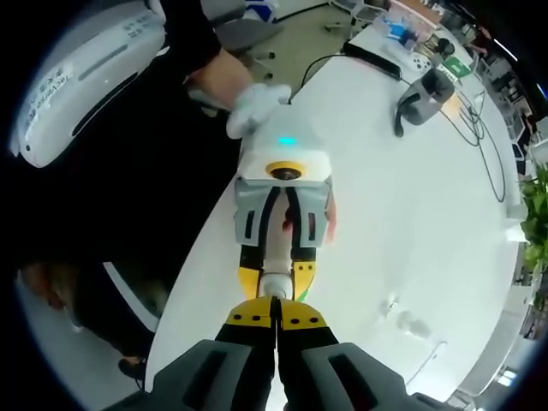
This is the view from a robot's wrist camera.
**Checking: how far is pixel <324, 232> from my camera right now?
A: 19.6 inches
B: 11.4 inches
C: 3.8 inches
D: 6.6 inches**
D

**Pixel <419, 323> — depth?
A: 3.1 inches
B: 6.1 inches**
B

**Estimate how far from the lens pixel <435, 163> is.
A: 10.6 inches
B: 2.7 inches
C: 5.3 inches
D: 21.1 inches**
A

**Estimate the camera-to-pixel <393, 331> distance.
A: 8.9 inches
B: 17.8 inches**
A

